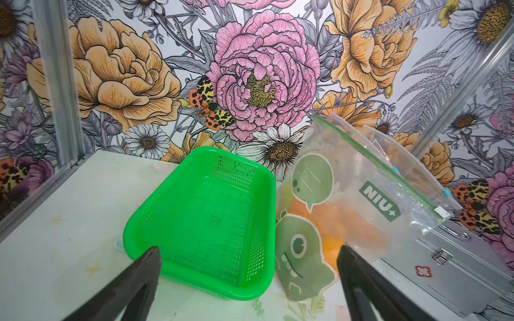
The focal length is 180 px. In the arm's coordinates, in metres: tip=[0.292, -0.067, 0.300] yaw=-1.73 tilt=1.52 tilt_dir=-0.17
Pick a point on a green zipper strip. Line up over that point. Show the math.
Green zipper strip: at (413, 192)
Spot straight below the gripper: below the picture
Offset right in the picture ≈ 0.266 m
Offset up in the picture ≈ 0.156 m
Picture right, in the arm's axes = (cos(yaw), sin(yaw)) = (cos(-1.73), sin(-1.73)) = (-0.159, -0.987)
Picture up, in the arm's axes = (-sin(yaw), cos(yaw)) = (0.987, -0.159)
Move = offset right × picture right + offset up × picture up = 0.266 × (-0.159, -0.987) + 0.156 × (0.987, -0.159) = (0.112, -0.287) m
New position = tip + move = (0.292, -0.067) + (0.112, -0.287) = (0.404, -0.354) m
Distance to move = √(0.112² + (-0.287)²) = 0.308 m
Lined up before moving (within 0.02 m)? 0.308 ≥ 0.02, so no
